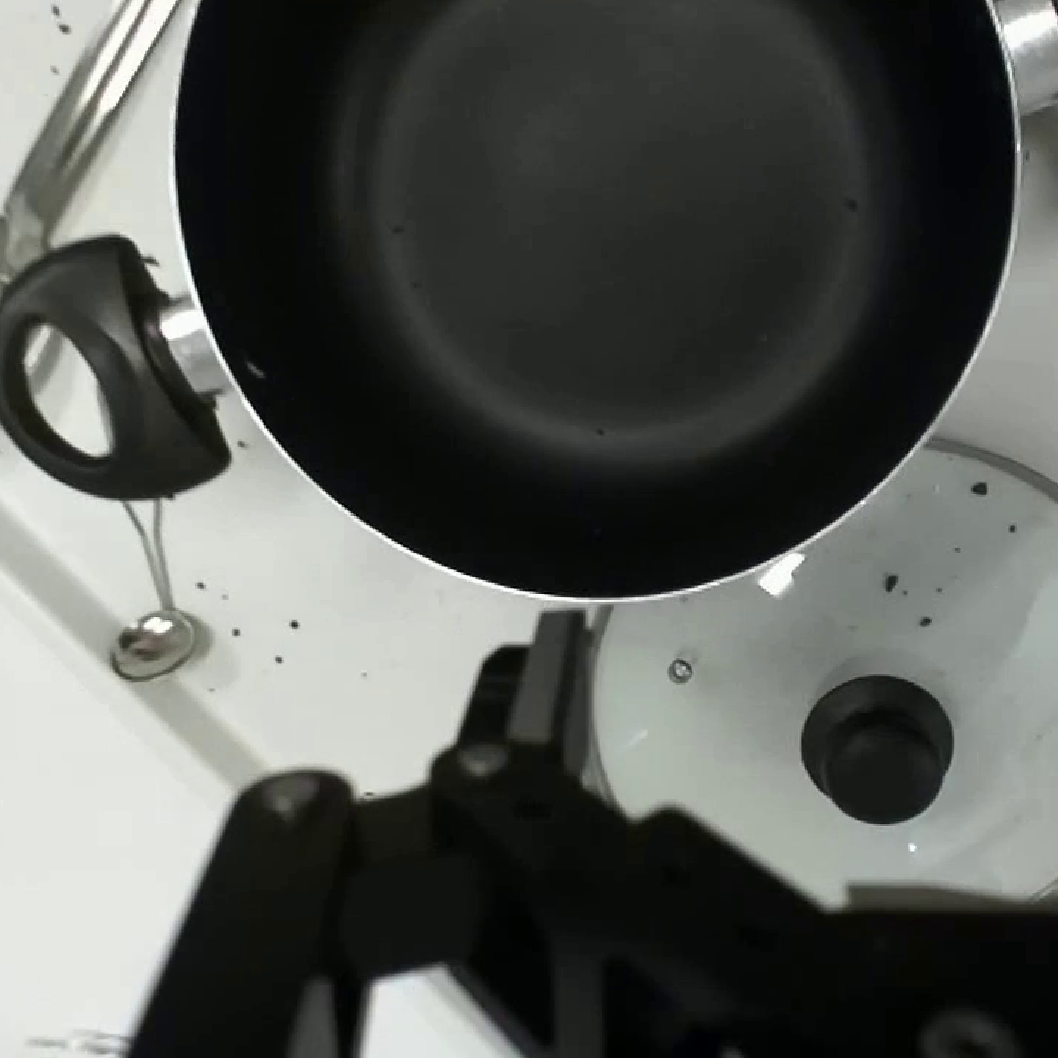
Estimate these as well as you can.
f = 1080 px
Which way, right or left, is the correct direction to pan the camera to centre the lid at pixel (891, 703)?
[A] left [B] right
[B] right
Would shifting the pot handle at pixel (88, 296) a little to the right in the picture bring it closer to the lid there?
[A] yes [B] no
[A] yes
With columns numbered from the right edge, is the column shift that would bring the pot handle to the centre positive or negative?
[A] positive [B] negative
[B] negative
